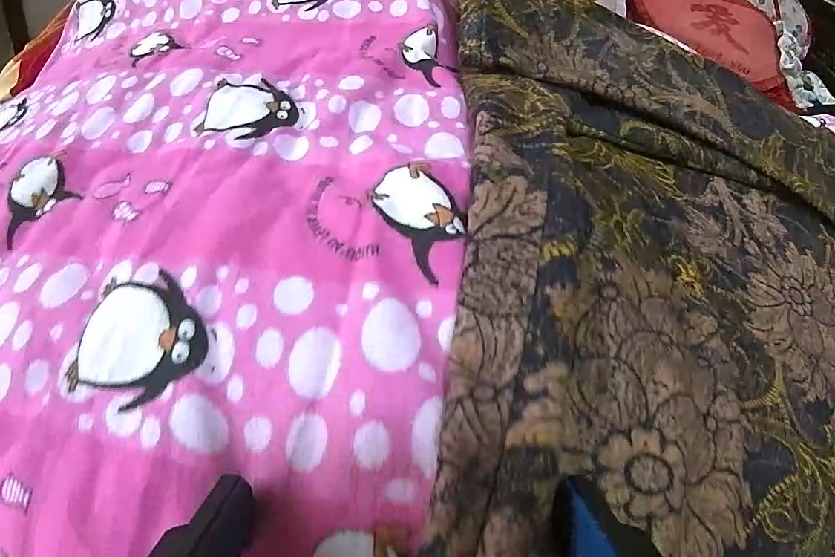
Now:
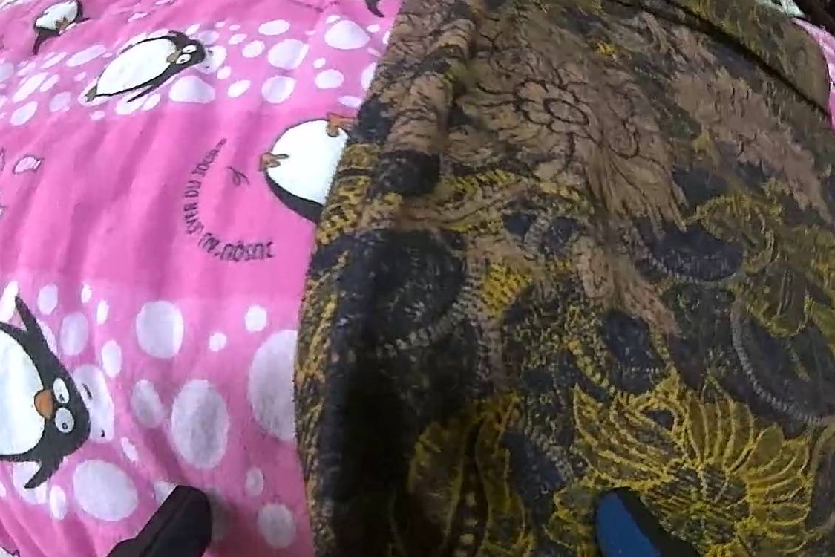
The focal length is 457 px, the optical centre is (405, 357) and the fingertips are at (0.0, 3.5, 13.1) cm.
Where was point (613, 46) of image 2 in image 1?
[694, 260]
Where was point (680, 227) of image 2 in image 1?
[741, 545]
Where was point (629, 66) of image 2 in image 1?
[710, 294]
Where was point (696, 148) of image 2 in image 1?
[770, 409]
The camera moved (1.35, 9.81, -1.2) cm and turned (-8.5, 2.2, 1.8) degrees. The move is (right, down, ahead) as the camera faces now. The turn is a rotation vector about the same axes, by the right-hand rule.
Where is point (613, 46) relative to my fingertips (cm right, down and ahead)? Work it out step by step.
In image 1: (694, 260)
Lens distortion: too large to triangulate
Estimated depth: about 19.6 cm
Right of the camera: about 11.8 cm
Down from the camera: about -17.7 cm
From the fingertips = (right, down, depth) - fingertips = (11.8, -17.7, 19.6) - (0.0, 3.5, 13.1) = (11.8, -21.2, 6.5) cm
Between the fingers? no
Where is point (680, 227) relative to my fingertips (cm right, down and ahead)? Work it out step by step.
In image 1: (741, 545)
Lens distortion: too large to triangulate
Estimated depth: about 14.9 cm
Right of the camera: about 10.6 cm
Down from the camera: about -5.0 cm
From the fingertips = (right, down, depth) - fingertips = (10.6, -5.0, 14.9) - (0.0, 3.5, 13.1) = (10.6, -8.5, 1.8) cm
Between the fingers? no
